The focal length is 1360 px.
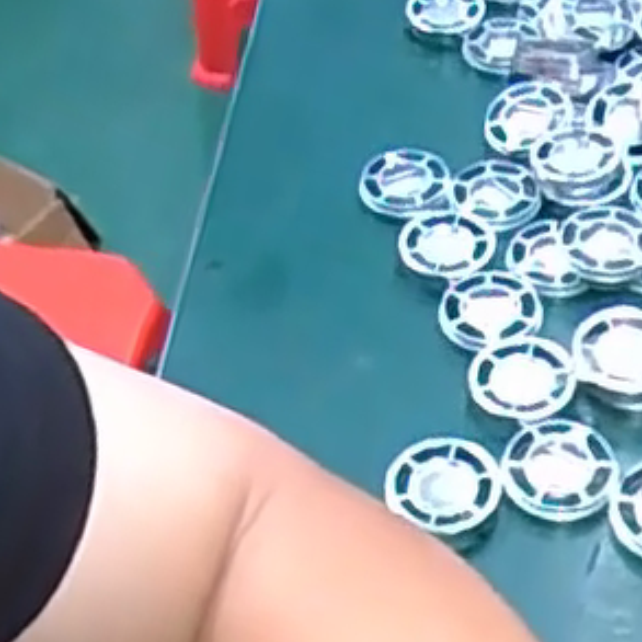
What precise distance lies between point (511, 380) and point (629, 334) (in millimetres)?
48

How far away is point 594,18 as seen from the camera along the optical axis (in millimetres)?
643

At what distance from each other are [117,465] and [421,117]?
34.1cm

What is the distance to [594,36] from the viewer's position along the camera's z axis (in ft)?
2.076

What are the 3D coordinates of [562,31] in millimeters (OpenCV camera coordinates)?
(116, -138, 637)

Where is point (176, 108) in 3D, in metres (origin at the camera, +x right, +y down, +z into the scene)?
(-0.208, -0.305, 1.948)

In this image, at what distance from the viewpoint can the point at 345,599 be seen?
346mm

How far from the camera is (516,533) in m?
0.473

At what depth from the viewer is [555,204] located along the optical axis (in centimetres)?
56.8

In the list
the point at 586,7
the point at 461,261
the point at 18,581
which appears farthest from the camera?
the point at 586,7

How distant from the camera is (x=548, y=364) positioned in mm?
506

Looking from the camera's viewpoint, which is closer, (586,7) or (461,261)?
(461,261)

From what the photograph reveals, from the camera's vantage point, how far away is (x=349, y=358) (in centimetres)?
55.2

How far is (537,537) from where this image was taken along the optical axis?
1.549 feet

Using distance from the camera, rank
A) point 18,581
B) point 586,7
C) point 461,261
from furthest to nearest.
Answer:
point 586,7
point 461,261
point 18,581

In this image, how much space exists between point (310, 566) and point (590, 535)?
146 mm

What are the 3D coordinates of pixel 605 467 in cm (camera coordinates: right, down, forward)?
(10.0, 5.1, 47.6)

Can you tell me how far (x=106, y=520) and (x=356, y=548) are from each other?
2.63 inches

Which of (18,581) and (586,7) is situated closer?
(18,581)

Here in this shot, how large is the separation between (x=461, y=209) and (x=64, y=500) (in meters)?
0.288

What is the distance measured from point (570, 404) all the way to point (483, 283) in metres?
0.071

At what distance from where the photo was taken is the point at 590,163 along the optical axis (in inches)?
22.51
